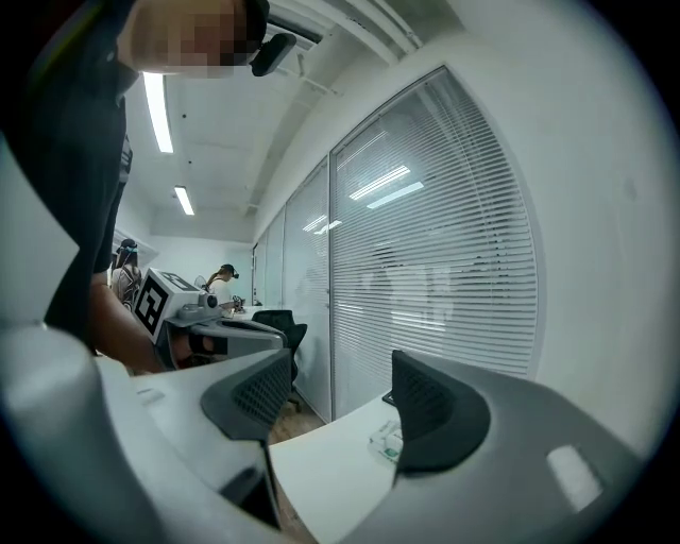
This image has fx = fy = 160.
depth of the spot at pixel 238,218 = 167 in
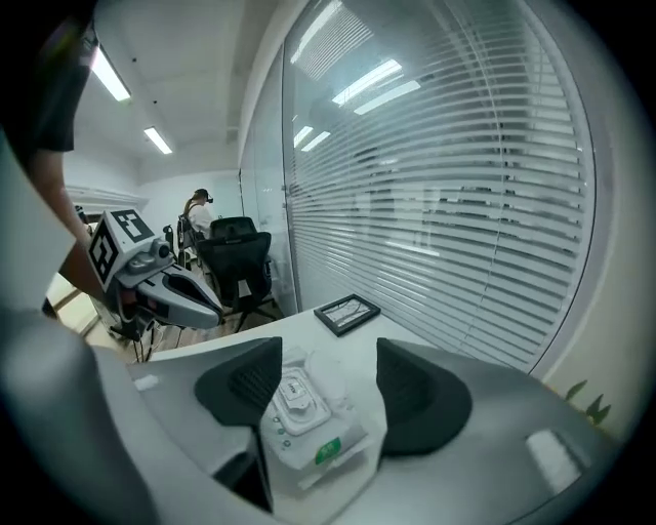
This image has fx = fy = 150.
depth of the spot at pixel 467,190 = 9 in
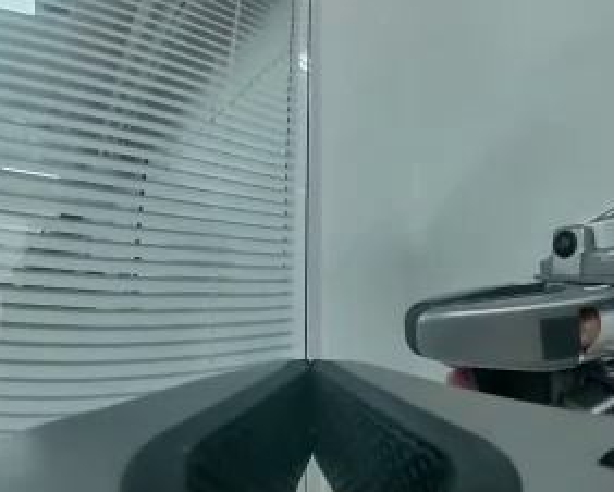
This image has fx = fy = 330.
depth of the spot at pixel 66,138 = 15 in
